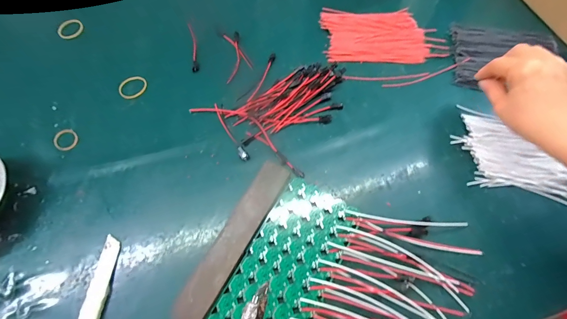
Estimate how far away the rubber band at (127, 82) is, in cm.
42.8
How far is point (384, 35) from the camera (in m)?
0.463
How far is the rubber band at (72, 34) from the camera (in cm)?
47.7
